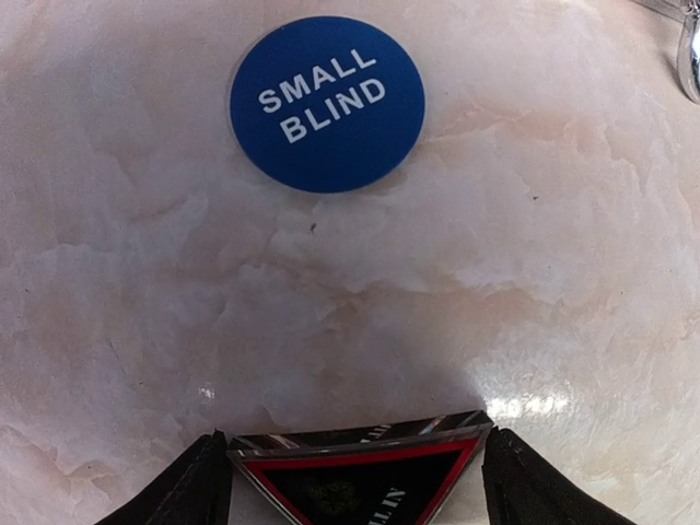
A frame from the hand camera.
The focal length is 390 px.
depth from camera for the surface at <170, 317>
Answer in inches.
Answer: 4 inches
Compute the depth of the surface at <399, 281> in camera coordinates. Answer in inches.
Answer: 4 inches
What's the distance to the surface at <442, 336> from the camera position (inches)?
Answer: 4 inches
